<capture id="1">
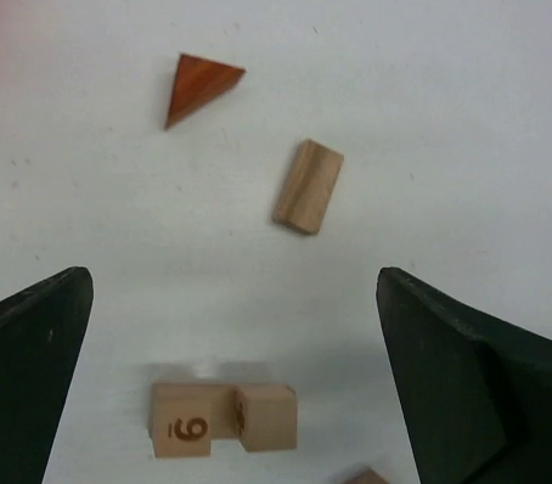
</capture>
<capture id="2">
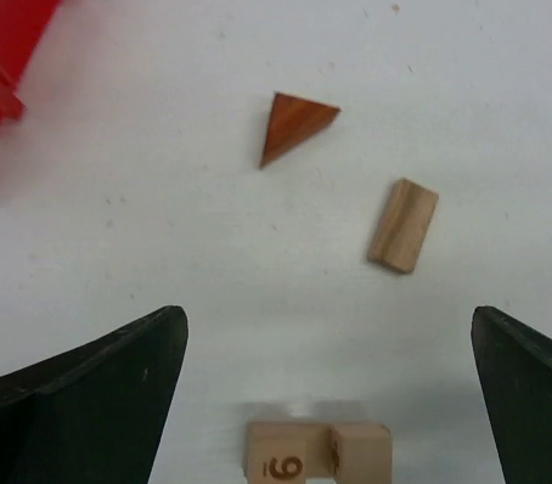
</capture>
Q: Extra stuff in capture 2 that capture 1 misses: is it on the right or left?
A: left
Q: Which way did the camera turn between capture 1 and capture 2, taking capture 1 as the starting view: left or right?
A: left
